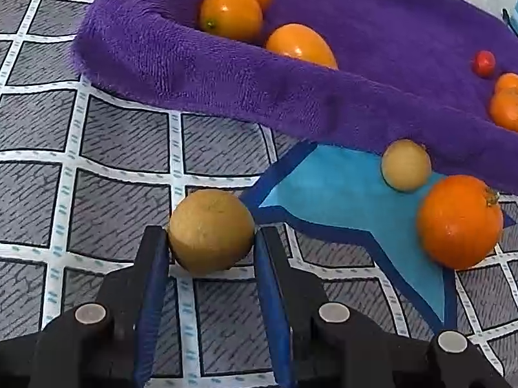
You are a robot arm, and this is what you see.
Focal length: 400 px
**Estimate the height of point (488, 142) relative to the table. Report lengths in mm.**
29 millimetres

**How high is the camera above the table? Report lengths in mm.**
122 millimetres

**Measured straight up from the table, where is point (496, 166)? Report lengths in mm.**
16 millimetres

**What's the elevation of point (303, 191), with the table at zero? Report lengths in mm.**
0 millimetres

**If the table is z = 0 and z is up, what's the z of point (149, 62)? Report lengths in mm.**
21 millimetres

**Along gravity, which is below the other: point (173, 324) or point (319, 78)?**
point (173, 324)

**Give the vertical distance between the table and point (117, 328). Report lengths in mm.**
40 millimetres

